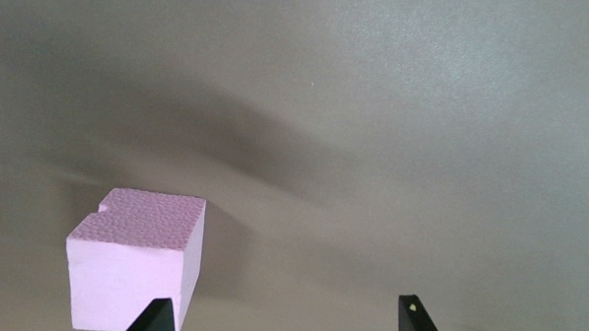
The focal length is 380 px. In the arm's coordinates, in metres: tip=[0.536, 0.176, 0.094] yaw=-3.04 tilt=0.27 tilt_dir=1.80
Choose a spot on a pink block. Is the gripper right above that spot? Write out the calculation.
Pink block: pixel (133, 251)
Where the gripper would land: (288, 198)
Error right in the image: about -0.080 m
Error up in the image: about 0.001 m
Image right, in the arm's axes = (cos(yaw), sin(yaw)) = (cos(-3.04), sin(-3.04)) = (-0.995, -0.101)
Image up, in the arm's axes = (-sin(yaw), cos(yaw)) = (0.101, -0.995)
Move = error right * image right + error up * image up = -0.080 * (-0.995, -0.101) + 0.001 * (0.101, -0.995) = (0.080, 0.007) m
New position = tip + move = (0.536, 0.176) + (0.080, 0.007) = (0.616, 0.183) m
Length of the move = sqrt(0.080^2 + 0.007^2) = 0.080 m
Lined up (within 0.02 m)? 0.080 >= 0.02, so no
